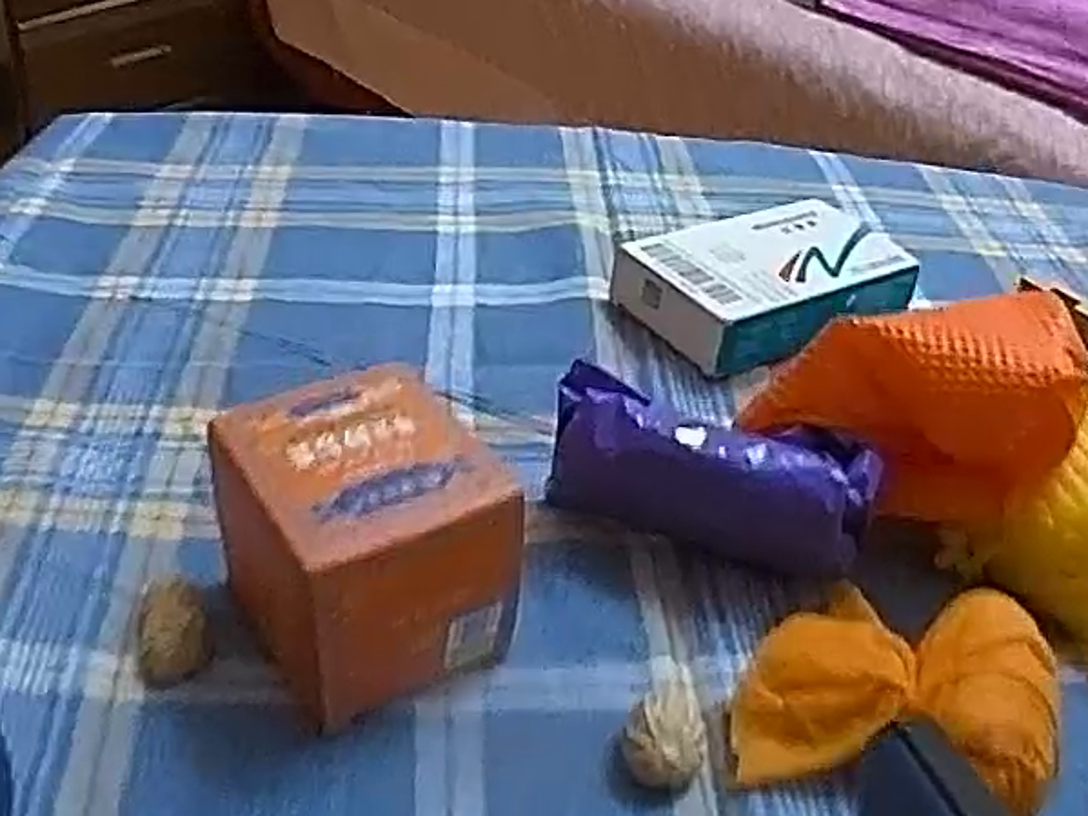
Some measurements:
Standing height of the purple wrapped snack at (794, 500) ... 3 cm
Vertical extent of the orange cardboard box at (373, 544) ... 4 cm
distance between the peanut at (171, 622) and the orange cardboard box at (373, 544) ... 6 cm
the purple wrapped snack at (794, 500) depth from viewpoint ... 23 cm
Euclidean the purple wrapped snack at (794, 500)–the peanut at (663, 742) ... 6 cm
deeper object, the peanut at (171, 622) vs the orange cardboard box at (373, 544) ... the peanut
